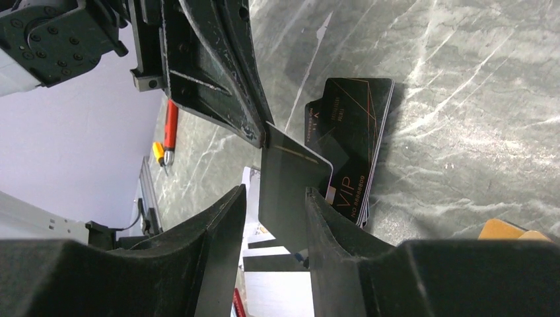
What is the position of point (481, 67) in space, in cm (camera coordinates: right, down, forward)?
(8.8, -4.0, 12.7)

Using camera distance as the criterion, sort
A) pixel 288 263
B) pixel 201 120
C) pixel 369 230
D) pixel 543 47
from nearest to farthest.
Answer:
pixel 543 47 → pixel 369 230 → pixel 288 263 → pixel 201 120

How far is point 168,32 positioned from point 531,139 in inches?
7.59

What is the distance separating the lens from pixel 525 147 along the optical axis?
0.11 m

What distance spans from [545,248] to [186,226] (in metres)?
0.09

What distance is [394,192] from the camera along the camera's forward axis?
0.16 m

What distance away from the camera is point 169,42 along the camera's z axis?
0.583ft

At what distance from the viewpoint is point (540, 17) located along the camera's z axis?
0.367 ft

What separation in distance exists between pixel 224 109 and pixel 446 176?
0.13 meters

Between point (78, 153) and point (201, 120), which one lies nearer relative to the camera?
point (201, 120)

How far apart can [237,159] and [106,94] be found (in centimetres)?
50.6

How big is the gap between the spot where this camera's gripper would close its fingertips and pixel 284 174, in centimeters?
2.3

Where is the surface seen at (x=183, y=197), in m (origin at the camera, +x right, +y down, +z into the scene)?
(-0.166, 0.066, 0.465)

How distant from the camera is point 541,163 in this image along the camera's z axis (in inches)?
4.23

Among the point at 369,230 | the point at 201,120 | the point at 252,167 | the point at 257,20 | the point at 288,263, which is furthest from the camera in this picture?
the point at 201,120

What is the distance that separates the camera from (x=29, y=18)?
207 millimetres

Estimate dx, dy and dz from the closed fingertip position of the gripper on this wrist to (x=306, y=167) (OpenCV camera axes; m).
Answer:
(0.017, -0.013, 0.005)

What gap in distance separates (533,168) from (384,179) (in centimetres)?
6.7

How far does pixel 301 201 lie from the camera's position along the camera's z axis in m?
0.17

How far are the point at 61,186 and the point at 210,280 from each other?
0.82 metres

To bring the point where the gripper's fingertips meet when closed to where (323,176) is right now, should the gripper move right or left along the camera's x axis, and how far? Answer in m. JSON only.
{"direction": "right", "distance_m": 0.025}

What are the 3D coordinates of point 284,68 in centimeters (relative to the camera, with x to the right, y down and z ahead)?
(-0.1, -8.0, 25.7)

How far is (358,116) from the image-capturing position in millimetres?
171

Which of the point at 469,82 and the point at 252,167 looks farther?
the point at 252,167

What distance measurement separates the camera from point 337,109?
0.610 feet

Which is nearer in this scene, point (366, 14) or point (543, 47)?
point (543, 47)

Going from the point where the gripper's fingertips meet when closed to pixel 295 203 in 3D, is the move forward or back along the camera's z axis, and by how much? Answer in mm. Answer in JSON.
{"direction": "forward", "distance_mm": 20}
